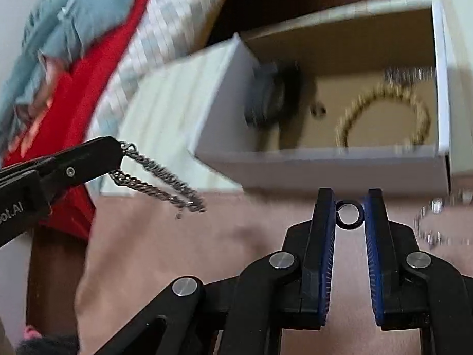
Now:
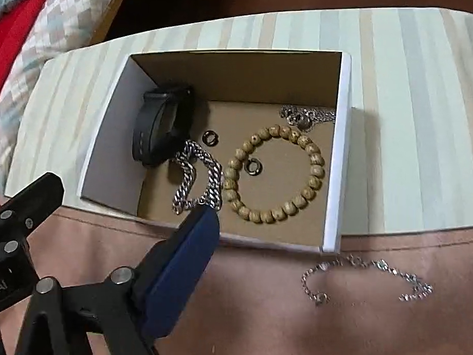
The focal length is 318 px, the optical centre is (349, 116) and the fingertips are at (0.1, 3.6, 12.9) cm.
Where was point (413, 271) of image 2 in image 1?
out of view
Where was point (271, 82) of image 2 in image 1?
[371, 48]
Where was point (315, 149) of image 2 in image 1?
[419, 99]
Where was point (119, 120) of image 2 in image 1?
[230, 95]
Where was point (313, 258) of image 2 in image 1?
[425, 197]
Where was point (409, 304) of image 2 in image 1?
out of view
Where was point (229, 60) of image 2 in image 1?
[332, 31]
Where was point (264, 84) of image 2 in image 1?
[364, 51]
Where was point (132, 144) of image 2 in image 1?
[244, 112]
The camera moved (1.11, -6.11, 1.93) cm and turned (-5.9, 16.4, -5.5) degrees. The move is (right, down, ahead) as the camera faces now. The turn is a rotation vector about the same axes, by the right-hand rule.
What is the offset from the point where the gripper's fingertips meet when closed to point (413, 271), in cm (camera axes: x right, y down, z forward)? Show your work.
Match in image 1: out of view, so can't triangulate
Depth ~ 19.8 cm
Right of the camera ~ 4.4 cm
Down from the camera ~ 10.6 cm
Offset = (right, down, depth) - fingertips = (4.4, 10.6, 19.8) - (0.1, 3.6, 12.9) = (4.3, 7.0, 6.9) cm
Would the fingertips close on that exact spot? no
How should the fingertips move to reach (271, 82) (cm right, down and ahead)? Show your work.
Match in image 1: (371, 48)
Lens distortion: small
Without the rotation = (371, 48) rotated by (5.9, -16.4, 5.5) degrees = (287, 9)
Disparity in y = 9 - 82 = -73 px
Pixels from centre = 9 - 116 = -107 px
Depth = (focal length * move down - pixels from centre * move ahead) / disparity = (318 * (-6.11) - (-107) * 1.93) / (-73) = (-1942.98 - (-206.51)) / (-73) = -1736.47 / (-73) = 23.8 cm
Right of the camera ~ -6.0 cm
Down from the camera ~ -2.6 cm
Offset = (right, down, depth) - fingertips = (-6.0, -2.6, 23.8) - (0.1, 3.6, 12.9) = (-6.1, -6.2, 10.9) cm
Would the fingertips close on that exact spot? no
